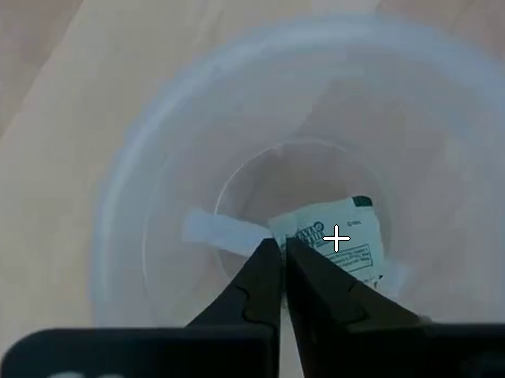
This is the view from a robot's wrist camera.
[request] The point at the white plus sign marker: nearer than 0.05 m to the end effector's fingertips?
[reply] yes
